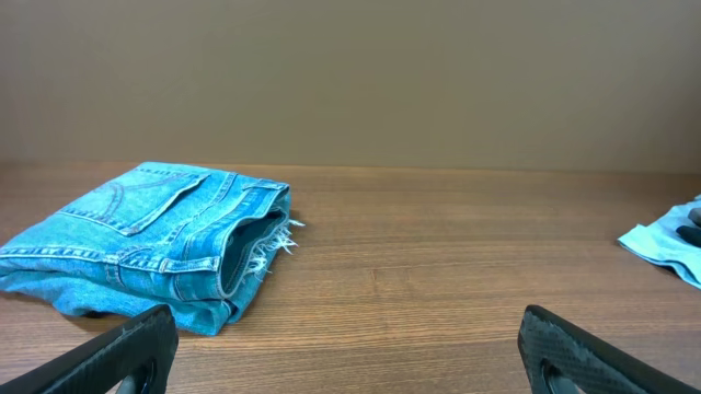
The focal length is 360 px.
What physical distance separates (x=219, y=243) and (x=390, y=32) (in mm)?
404

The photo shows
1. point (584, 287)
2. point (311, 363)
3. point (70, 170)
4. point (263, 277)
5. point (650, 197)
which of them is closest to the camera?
point (311, 363)

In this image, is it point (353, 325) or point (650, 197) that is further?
point (650, 197)

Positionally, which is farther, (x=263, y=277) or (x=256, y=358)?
(x=263, y=277)

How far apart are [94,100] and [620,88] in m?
0.864

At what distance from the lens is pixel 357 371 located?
0.280 m

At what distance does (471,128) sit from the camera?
62.3 centimetres

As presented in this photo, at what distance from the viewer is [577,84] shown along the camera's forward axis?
1.998ft

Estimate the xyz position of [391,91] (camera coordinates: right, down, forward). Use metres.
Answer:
(0.065, -0.172, 0.572)

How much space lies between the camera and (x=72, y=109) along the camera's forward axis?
522 mm

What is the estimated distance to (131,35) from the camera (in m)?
0.485

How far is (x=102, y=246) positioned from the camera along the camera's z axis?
30.3cm

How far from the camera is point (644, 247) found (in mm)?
465

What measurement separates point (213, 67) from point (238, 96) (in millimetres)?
53

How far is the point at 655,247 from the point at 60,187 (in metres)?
0.805

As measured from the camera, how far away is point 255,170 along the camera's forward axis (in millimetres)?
584

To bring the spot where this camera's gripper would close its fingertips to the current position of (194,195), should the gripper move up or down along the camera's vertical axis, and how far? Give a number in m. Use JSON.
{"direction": "up", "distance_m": 0.037}

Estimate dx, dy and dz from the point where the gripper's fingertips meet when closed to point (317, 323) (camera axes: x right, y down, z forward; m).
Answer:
(-0.030, 0.079, 0.224)

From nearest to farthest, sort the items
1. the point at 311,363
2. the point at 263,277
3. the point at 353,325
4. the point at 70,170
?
the point at 311,363 < the point at 353,325 < the point at 263,277 < the point at 70,170

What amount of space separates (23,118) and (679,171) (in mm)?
1190

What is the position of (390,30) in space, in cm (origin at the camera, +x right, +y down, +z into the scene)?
(5.8, -25.0, 52.6)

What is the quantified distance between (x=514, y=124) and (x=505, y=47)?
0.136m

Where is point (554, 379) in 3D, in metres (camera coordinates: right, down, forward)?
(0.047, 0.042, 0.082)

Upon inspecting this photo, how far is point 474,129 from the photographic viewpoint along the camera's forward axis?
0.626 m

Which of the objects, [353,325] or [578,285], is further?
[578,285]

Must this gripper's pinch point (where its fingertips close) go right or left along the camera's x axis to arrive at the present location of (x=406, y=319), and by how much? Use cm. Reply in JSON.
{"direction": "right", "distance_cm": 5.3}

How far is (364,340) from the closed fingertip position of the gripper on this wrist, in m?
0.230
